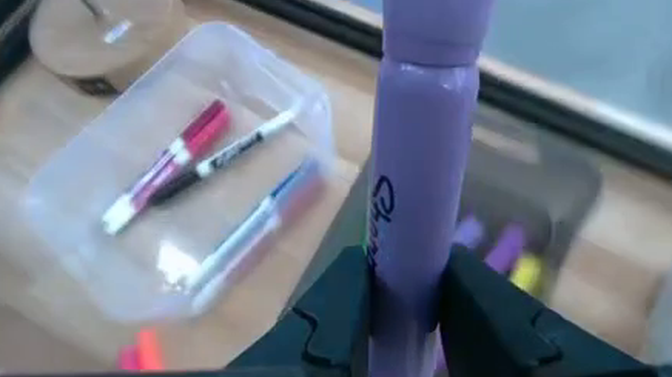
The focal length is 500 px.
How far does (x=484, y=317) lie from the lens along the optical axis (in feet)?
0.232

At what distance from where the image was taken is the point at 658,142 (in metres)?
0.350

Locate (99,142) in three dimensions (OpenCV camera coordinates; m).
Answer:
(-0.209, -0.041, 0.450)

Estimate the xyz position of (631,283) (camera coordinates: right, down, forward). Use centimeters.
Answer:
(20.5, 6.6, 33.6)

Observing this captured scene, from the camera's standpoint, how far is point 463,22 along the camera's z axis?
6.7 centimetres

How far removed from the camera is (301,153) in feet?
1.354

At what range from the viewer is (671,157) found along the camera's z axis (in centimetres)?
35.0

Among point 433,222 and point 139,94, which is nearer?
point 433,222

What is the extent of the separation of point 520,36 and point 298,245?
1.186m

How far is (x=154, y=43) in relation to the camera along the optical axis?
44.7cm

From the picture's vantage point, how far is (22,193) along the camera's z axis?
0.445 meters

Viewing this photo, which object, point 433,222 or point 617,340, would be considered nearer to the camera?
point 433,222

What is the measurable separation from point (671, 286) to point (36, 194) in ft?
1.627

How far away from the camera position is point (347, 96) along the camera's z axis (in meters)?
0.424

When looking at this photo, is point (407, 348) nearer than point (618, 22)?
Yes

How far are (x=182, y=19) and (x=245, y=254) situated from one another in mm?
239

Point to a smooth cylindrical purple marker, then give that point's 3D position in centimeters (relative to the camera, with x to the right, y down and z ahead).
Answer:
(420, 133), at (1.3, -0.8, 7.4)
